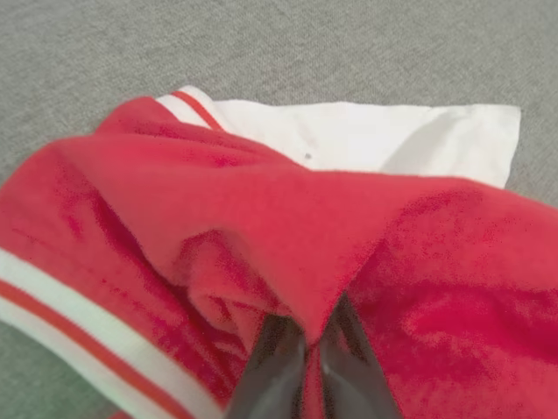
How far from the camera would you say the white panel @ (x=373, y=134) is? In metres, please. 0.180 m
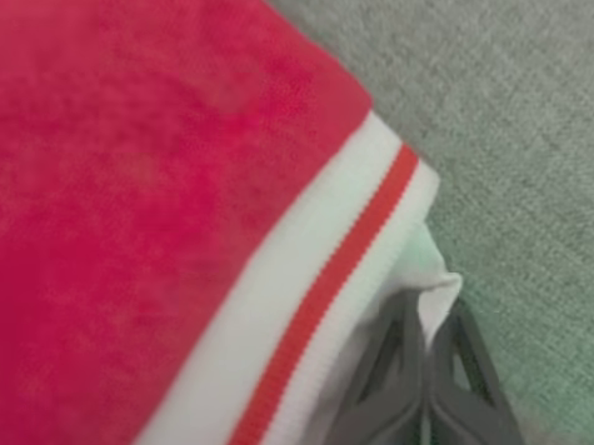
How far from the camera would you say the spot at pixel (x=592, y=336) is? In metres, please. 0.101 m
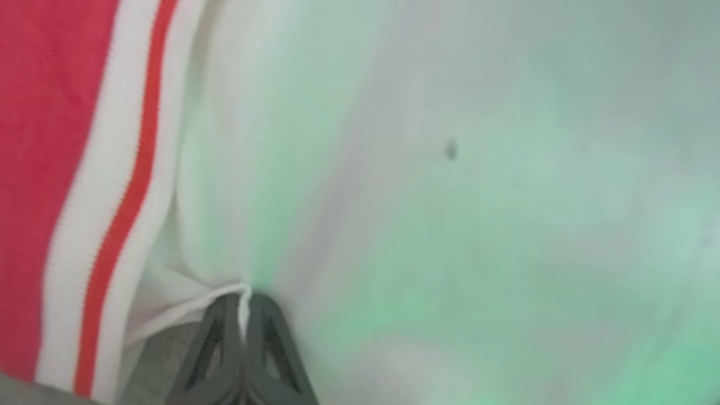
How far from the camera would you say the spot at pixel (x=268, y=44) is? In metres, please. 0.085 m
